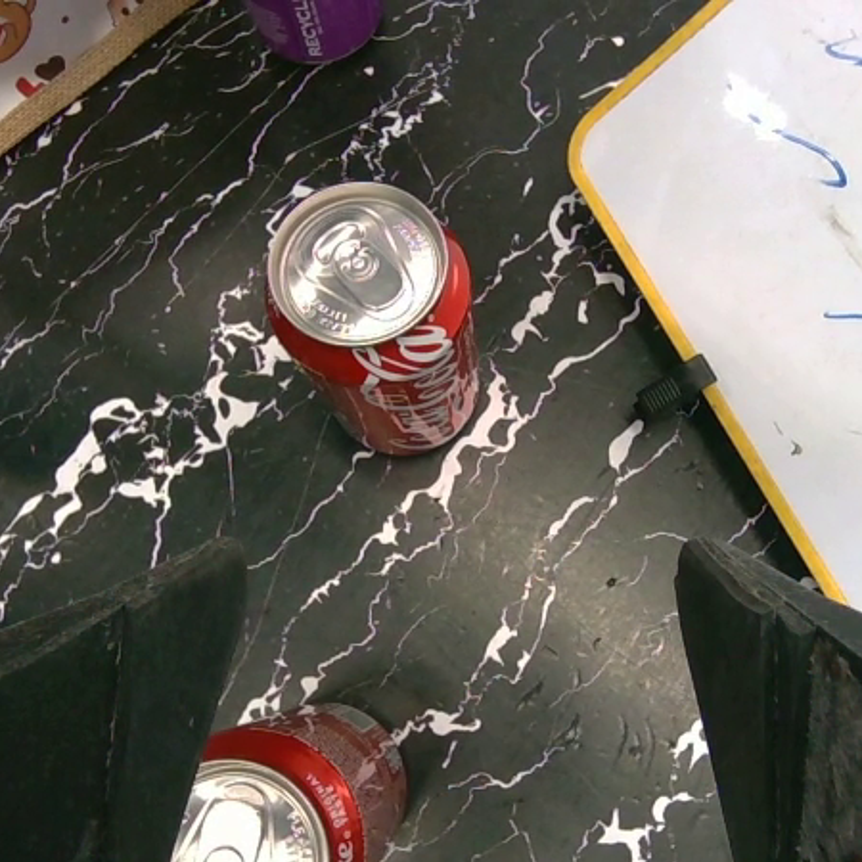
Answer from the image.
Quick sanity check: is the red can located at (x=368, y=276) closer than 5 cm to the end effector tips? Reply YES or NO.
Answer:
NO
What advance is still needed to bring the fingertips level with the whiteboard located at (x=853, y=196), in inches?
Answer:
6.6 in
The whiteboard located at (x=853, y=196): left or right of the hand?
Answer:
Right
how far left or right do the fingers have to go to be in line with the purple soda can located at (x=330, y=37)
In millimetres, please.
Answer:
69 mm to the left
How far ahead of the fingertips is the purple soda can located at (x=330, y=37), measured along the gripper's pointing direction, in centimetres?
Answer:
30.1 cm
